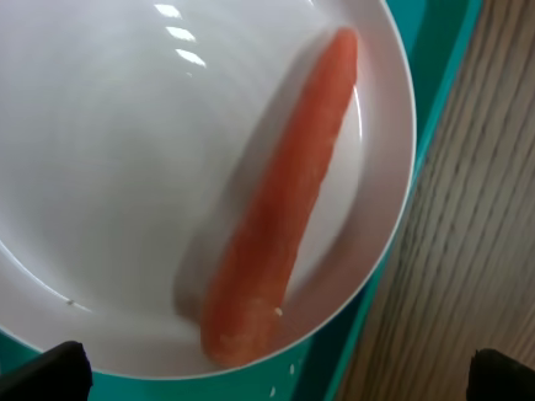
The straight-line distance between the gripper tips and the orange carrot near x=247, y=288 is 0.059 m.
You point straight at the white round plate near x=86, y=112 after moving 0.073 m left and 0.043 m up.
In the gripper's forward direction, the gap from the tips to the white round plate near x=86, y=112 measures 0.083 m.
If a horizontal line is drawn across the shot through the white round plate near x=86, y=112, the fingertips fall below it.
